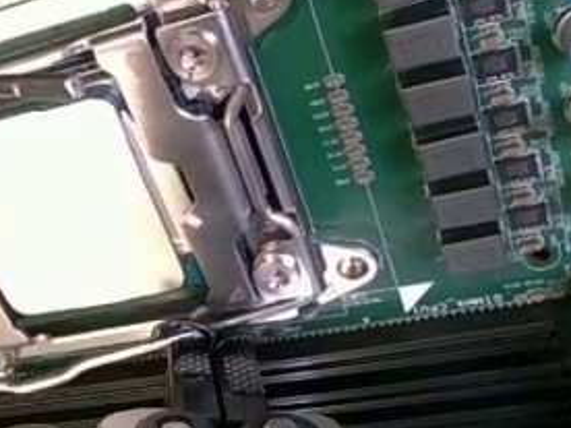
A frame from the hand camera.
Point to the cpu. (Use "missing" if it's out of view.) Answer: x=54, y=201
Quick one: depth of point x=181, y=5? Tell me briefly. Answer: Close to 12.6 cm.
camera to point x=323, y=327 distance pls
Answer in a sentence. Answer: The camera is 16.8 cm from point x=323, y=327.
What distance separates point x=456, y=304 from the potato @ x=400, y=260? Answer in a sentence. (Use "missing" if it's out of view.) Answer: missing
